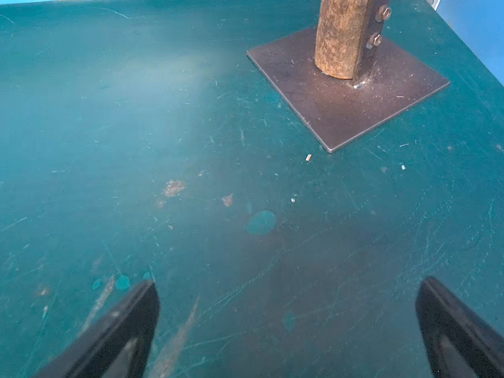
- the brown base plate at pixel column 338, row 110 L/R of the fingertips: Right
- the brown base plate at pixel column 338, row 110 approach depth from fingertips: 6.7 in
